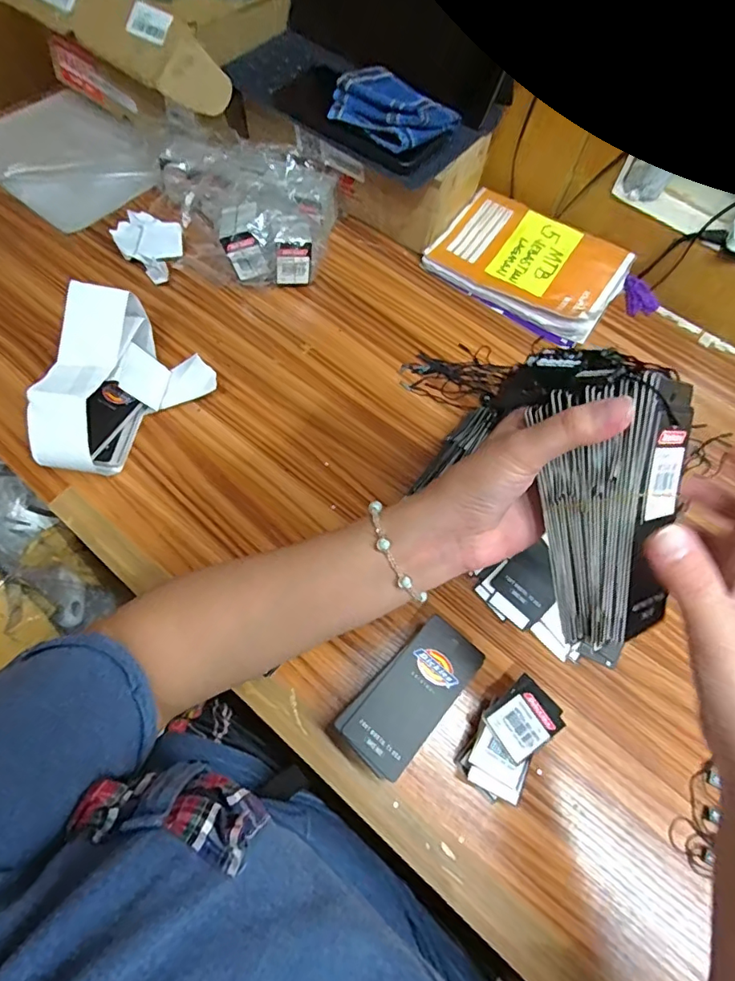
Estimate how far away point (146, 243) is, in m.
0.54
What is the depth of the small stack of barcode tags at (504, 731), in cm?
37.7
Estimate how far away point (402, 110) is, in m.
0.48
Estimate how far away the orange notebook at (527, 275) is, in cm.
58.6
